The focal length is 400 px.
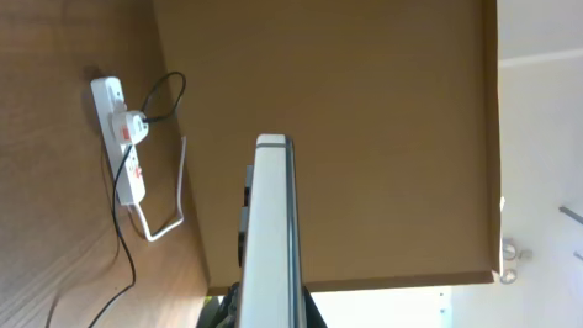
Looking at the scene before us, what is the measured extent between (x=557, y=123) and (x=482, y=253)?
2.026 metres

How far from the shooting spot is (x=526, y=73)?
8.315 feet

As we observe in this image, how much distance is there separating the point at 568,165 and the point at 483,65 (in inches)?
88.29

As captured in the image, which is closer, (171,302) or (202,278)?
(171,302)

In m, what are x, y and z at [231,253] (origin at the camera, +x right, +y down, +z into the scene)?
(-0.171, 0.252, 1.124)

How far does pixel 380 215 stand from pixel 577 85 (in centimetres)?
224.4

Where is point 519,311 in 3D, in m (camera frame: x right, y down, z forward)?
(1.692, 1.095, 3.012)

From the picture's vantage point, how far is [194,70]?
994 millimetres

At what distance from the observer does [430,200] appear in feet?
3.442

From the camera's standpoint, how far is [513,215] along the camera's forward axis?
2.820 m

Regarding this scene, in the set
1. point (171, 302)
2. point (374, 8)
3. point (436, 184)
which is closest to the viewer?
point (171, 302)

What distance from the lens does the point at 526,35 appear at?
2185mm

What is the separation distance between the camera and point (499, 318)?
3035mm

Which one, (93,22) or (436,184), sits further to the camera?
(436,184)

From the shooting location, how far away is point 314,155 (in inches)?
40.58

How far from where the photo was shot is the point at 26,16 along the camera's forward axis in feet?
1.519

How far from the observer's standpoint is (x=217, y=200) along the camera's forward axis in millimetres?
1081

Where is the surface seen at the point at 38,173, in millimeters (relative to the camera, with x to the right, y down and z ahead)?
(-293, 11, 451)

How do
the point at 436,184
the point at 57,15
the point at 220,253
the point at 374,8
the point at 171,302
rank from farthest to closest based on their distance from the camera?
the point at 220,253 > the point at 436,184 > the point at 374,8 > the point at 171,302 > the point at 57,15

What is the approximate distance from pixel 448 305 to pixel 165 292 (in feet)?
9.065

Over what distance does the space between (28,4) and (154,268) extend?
0.489m

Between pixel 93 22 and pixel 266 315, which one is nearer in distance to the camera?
pixel 266 315

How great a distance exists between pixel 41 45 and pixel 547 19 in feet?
8.030
